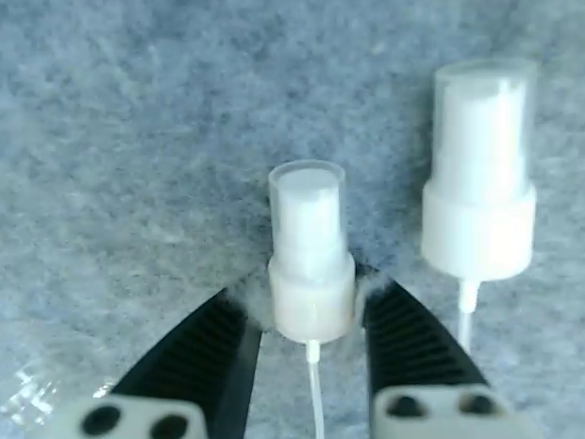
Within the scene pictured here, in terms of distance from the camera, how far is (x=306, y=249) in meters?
0.099

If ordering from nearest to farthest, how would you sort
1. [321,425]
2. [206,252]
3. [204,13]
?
[204,13] → [206,252] → [321,425]

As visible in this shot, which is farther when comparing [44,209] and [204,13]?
[44,209]

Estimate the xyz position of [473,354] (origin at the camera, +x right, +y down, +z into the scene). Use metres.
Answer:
(0.052, 0.039, 0.124)

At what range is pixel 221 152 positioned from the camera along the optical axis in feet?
0.349

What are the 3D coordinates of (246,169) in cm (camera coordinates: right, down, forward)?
(-1.2, -1.3, 10.7)

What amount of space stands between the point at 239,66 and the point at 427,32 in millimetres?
41

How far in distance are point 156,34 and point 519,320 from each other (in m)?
0.116

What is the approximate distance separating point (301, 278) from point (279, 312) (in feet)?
0.040

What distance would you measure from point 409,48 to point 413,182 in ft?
0.099

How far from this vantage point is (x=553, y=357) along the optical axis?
0.391ft

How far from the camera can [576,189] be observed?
96 millimetres

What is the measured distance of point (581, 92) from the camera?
0.284 ft

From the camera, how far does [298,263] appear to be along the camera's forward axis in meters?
0.100

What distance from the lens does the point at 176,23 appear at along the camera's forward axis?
0.306ft

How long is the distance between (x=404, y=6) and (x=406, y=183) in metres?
0.038

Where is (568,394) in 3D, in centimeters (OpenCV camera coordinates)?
(8.1, 5.1, 12.5)

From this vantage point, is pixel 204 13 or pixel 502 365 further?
pixel 502 365

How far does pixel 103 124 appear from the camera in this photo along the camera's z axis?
0.354ft

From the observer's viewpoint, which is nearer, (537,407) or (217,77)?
(217,77)

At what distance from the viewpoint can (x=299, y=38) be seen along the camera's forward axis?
3.56 inches

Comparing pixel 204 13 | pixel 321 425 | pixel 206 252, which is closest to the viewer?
pixel 204 13

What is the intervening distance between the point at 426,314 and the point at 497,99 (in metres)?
0.051
